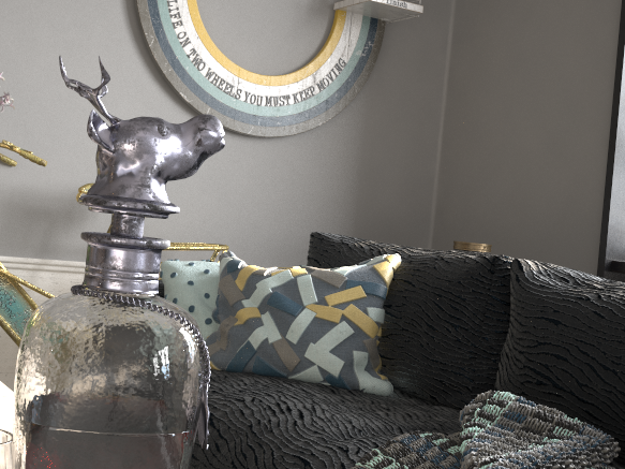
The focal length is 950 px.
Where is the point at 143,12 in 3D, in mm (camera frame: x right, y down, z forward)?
(-611, -801, 3362)

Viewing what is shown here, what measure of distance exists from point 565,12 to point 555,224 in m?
0.80

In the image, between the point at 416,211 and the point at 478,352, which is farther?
the point at 416,211

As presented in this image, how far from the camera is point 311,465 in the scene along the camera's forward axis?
1815 mm

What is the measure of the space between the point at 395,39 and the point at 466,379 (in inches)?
81.1

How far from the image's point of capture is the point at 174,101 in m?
3.49

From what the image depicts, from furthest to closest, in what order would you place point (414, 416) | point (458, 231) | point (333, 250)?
point (458, 231) > point (333, 250) > point (414, 416)

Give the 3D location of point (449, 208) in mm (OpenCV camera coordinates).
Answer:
(581, -111, 4074)

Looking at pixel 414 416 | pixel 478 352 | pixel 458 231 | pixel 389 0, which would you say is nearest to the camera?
pixel 414 416

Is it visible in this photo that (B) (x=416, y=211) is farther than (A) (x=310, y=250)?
Yes

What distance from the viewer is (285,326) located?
243cm

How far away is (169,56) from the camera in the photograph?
11.2 feet

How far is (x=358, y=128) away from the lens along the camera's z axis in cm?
393

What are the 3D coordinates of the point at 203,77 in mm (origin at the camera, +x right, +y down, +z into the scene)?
(-409, -585, 3504)

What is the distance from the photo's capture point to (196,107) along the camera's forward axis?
3499 millimetres

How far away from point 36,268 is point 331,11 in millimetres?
1568

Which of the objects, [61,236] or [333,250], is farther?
[61,236]

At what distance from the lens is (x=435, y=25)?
13.5ft

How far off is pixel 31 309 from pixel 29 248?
0.27 m

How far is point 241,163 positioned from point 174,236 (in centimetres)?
39

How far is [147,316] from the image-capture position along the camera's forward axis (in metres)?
0.71

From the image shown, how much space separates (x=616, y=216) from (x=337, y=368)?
4.70ft

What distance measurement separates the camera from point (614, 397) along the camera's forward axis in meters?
1.83
